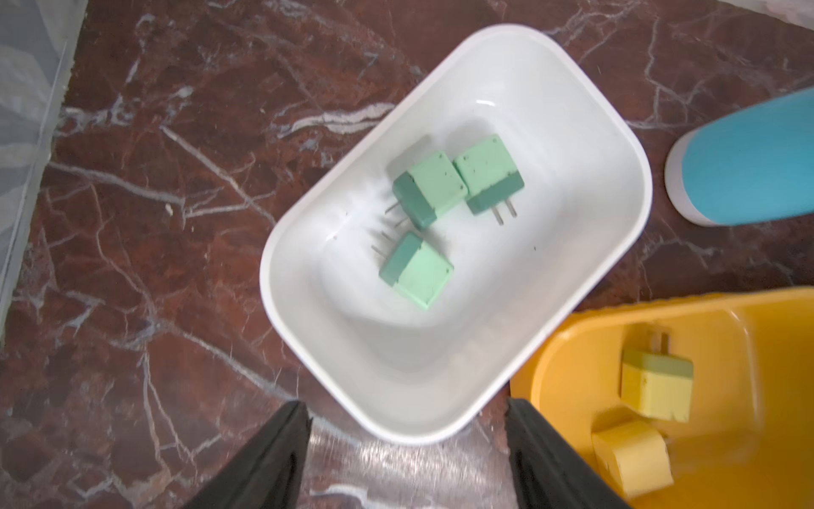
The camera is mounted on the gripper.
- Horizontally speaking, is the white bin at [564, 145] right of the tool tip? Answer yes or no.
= Yes
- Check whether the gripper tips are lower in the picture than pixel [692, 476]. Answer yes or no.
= No
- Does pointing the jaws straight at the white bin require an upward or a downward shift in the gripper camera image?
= up
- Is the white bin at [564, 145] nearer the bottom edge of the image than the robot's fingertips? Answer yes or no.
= No
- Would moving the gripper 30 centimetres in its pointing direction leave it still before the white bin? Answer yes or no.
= No
